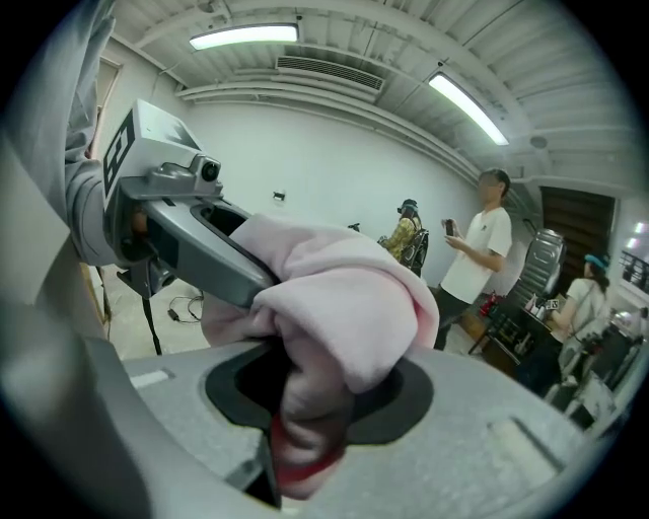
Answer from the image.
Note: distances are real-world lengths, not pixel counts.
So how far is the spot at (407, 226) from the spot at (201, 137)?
3.59 m.
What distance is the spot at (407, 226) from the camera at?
1.65 m.
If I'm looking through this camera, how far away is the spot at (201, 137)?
1.89 m.
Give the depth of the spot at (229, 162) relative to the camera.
2.08 m.
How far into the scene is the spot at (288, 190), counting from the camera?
2.26 m.
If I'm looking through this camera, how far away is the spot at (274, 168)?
2.15 m.
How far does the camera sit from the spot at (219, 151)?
2.01 m.
